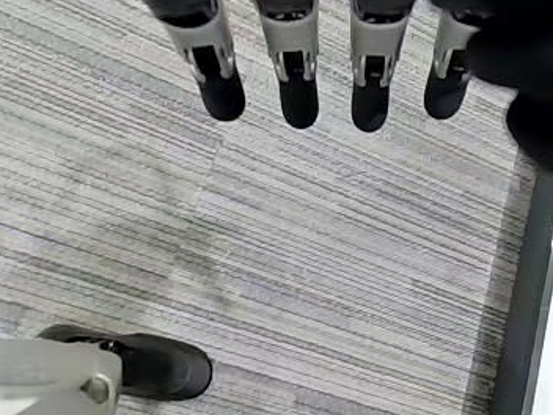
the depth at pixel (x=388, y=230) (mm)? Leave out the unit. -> 653
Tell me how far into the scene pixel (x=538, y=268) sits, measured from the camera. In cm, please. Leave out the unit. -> 60.0
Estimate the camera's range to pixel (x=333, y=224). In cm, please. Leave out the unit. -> 64.2
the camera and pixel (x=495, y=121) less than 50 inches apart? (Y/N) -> Y
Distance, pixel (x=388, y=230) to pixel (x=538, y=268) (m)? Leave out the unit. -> 0.206
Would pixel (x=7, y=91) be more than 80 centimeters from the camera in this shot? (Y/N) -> N
